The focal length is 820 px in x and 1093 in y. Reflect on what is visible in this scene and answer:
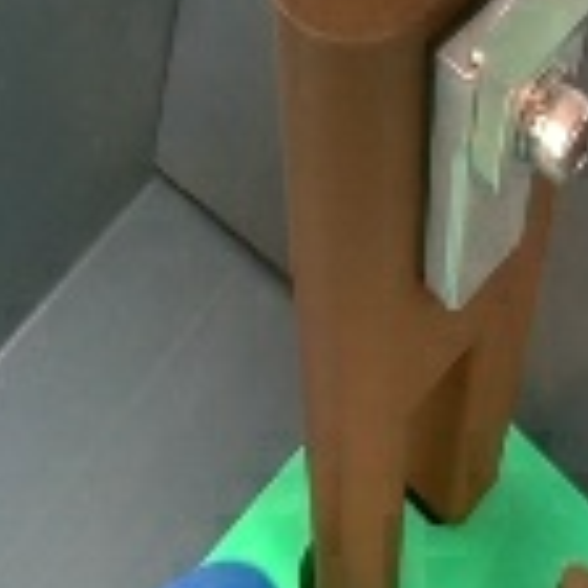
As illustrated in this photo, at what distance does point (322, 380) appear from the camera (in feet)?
0.506

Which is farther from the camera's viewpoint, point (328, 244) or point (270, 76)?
point (270, 76)

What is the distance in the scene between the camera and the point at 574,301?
0.901 ft

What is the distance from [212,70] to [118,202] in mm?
59

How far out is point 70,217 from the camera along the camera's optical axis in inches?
13.69

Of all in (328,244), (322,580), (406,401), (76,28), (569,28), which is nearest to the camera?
(569,28)

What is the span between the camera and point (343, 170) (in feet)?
0.394

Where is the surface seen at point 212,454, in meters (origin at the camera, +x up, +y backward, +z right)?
(-0.045, -0.308, -0.030)

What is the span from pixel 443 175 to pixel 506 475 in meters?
0.137

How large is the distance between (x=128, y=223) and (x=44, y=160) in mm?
43

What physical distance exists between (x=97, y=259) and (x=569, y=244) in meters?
0.194

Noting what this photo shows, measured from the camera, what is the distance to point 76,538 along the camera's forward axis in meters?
0.296

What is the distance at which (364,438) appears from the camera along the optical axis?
0.162 m

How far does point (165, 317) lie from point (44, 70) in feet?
0.275

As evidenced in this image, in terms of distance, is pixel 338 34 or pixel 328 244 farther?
pixel 328 244

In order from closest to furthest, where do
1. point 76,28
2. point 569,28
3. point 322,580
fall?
point 569,28, point 322,580, point 76,28

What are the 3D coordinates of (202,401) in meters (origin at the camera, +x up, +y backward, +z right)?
(-0.031, -0.318, -0.035)

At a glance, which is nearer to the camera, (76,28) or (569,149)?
(569,149)

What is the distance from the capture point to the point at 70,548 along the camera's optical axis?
29.5cm

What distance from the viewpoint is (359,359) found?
147 mm

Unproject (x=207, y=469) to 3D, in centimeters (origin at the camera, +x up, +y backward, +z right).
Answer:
(-4.9, -30.5, -3.1)

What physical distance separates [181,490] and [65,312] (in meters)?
0.081

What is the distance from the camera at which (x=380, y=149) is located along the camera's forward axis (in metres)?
0.118
